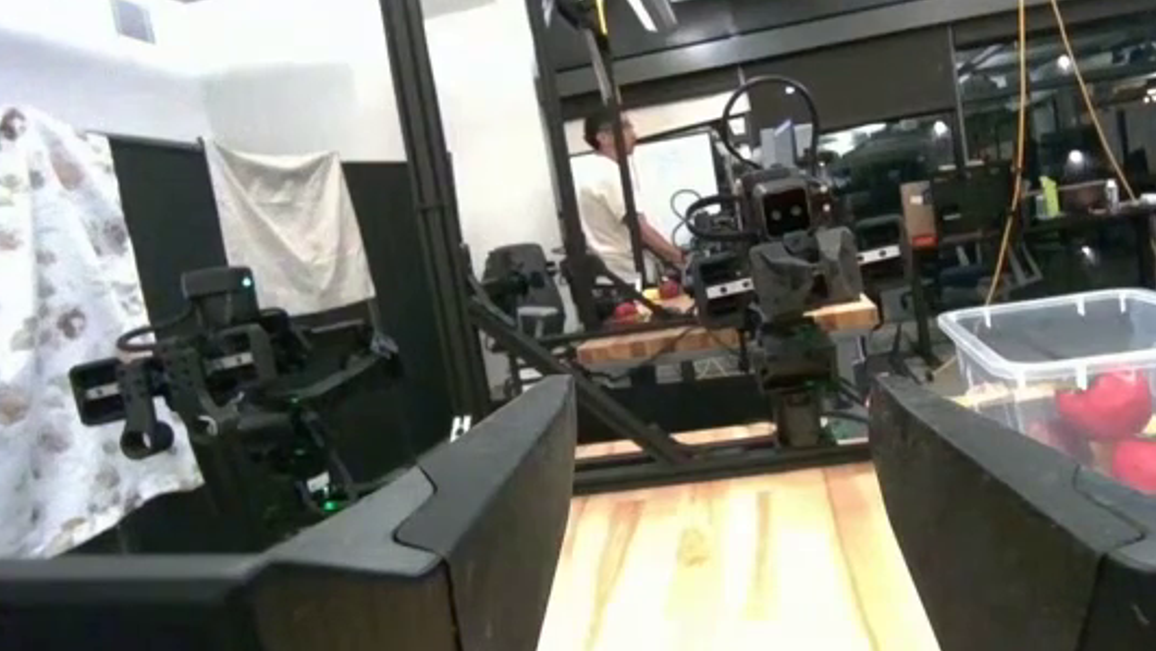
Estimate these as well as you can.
From the camera, how far is the red pepper at [1104, 410]?
A: 10.2 centimetres
B: 100.2 centimetres
C: 46.8 centimetres
D: 21.9 centimetres
C
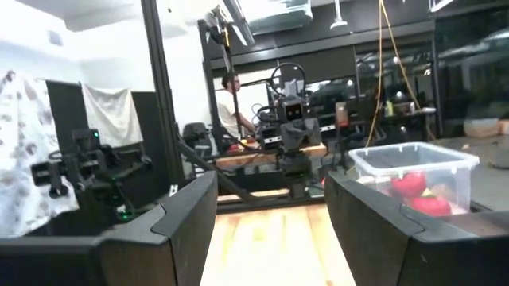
From the camera, how far is the small red fruit at [409, 186]?
A: 73.5 centimetres
B: 115.2 centimetres
C: 180.4 centimetres
D: 46.9 centimetres
D
